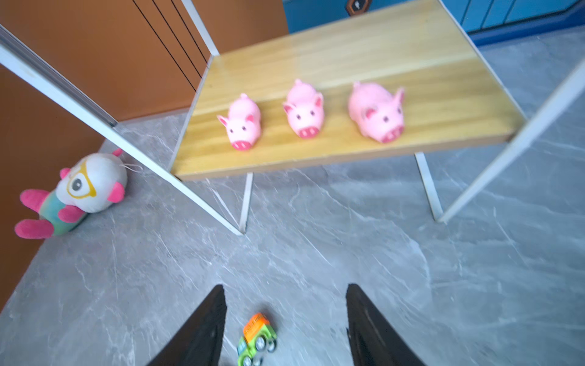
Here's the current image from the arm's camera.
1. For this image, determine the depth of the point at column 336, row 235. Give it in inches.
roughly 11.6 in
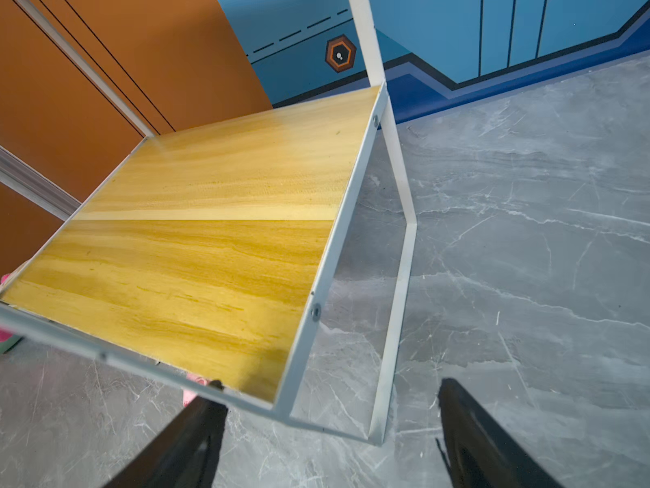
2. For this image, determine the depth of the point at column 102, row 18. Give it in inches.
roughly 15.5 in
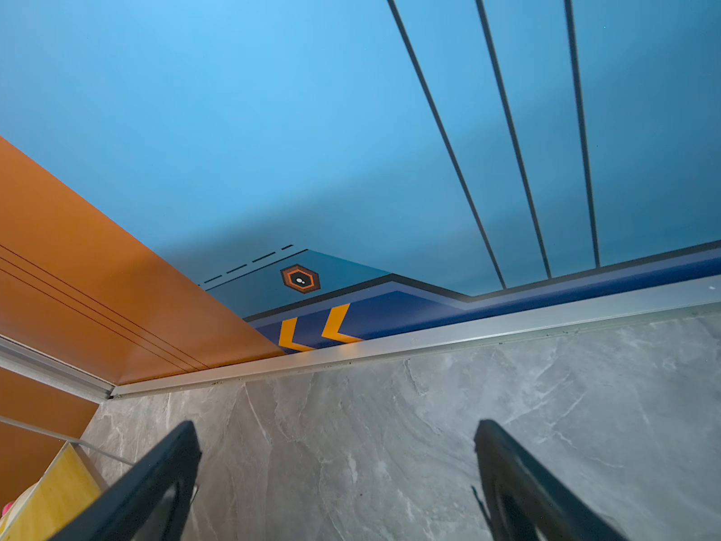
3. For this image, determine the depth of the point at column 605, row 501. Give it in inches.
roughly 8.2 in
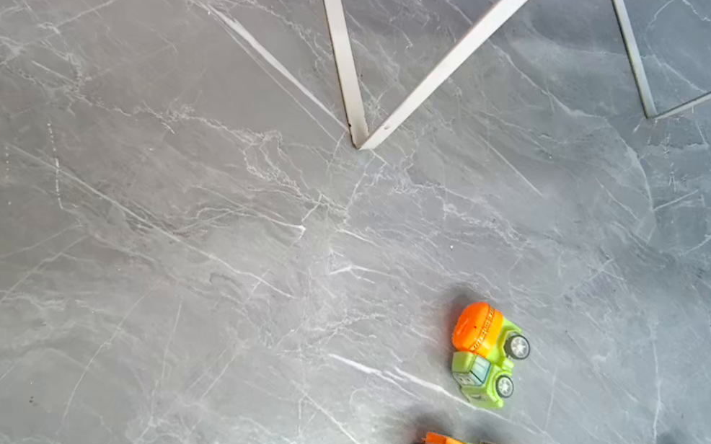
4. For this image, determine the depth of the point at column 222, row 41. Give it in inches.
roughly 10.8 in
